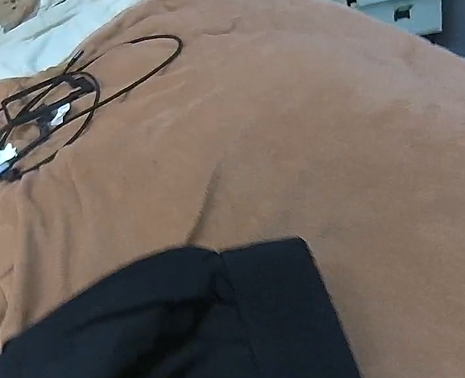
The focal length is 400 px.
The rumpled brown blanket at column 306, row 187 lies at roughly two hundred thirty-nine millimetres from the camera.
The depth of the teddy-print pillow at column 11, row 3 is eight hundred ninety-seven millimetres.
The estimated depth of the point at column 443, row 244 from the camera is one hundred ninety-five millimetres.
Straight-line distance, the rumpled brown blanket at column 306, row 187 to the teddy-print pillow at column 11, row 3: one thousand twenty-three millimetres.
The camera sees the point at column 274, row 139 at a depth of two hundred sixty-seven millimetres.
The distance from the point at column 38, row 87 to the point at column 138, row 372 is three hundred ninety-four millimetres.
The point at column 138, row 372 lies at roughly one hundred forty-eight millimetres from the camera.
